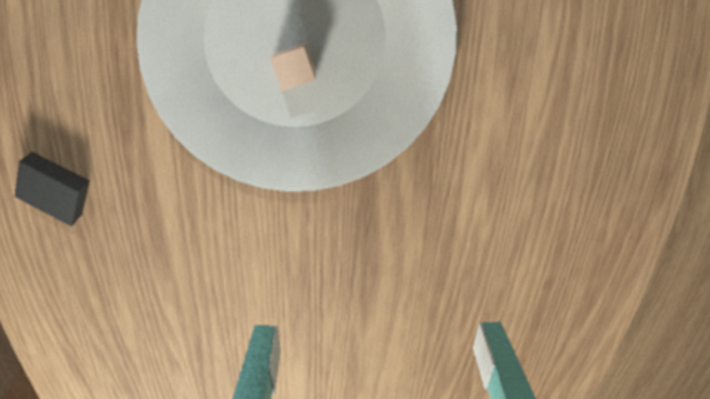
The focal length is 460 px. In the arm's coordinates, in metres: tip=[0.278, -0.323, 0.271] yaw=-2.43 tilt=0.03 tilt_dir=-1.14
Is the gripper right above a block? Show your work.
Block: pixel (294, 67)
Spot straight below the gripper: (352, 100)
Offset right in the picture ~ -0.042 m
Offset up in the picture ~ 0.031 m
Picture right, in the arm's axes = (cos(yaw), sin(yaw)) = (cos(-2.43), sin(-2.43)) = (-0.757, -0.653)
Picture up, in the arm's axes = (-sin(yaw), cos(yaw)) = (0.653, -0.757)
Move = offset right * picture right + offset up * picture up = -0.042 * (-0.757, -0.653) + 0.031 * (0.653, -0.757) = (0.052, 0.004) m
Target = tip + move = (0.278, -0.323) + (0.052, 0.004) = (0.330, -0.319) m
Length of the move = sqrt(0.052**2 + 0.004**2) = 0.052 m
Lined up (within 0.02 m)? 0.052 >= 0.02, so no
